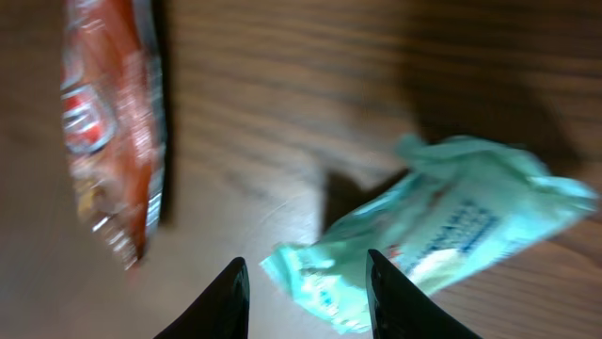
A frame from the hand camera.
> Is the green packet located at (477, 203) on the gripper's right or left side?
right
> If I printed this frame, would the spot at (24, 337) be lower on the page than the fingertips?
Yes
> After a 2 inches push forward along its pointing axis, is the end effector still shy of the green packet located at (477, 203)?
No
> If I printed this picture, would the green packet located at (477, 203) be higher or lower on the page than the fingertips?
Higher
